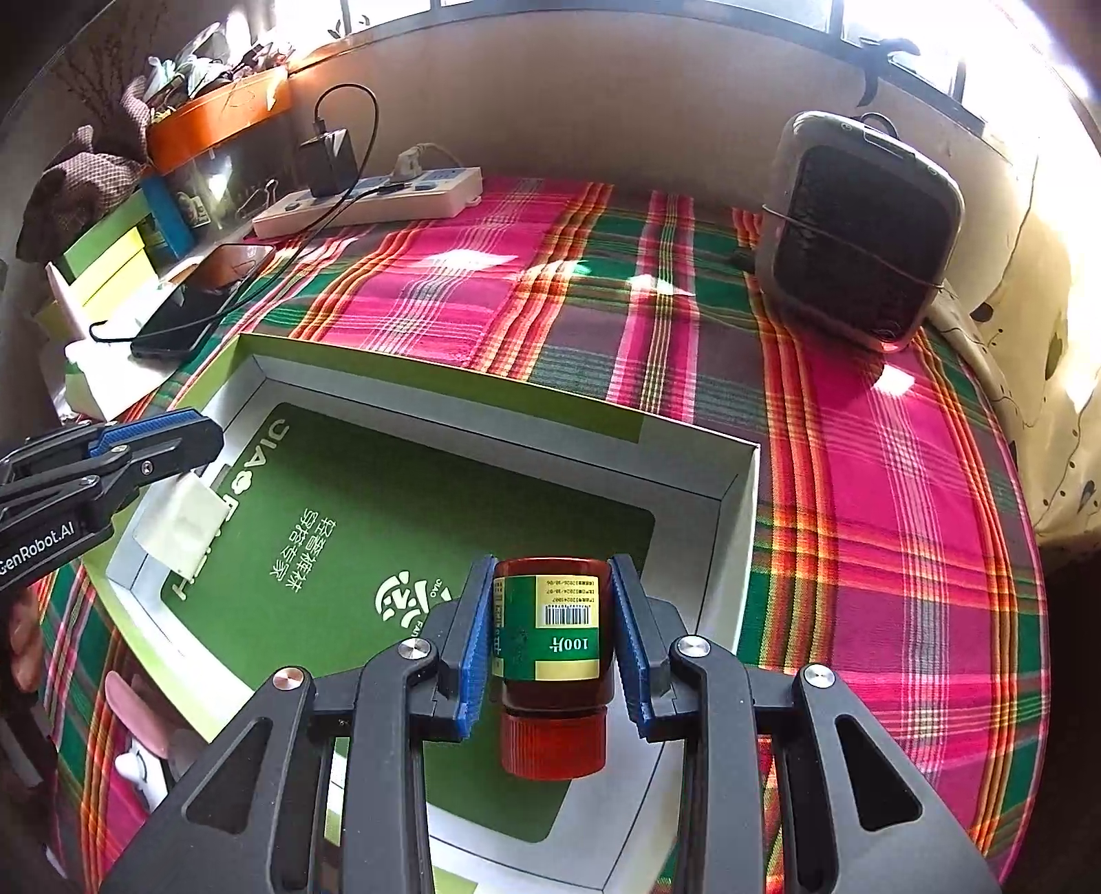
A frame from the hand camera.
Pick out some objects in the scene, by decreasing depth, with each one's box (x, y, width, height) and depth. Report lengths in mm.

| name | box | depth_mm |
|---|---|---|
| black power adapter | [297, 119, 62, 79] | 289 |
| white power strip | [253, 168, 229, 70] | 287 |
| green white cardboard box | [86, 335, 673, 559] | 155 |

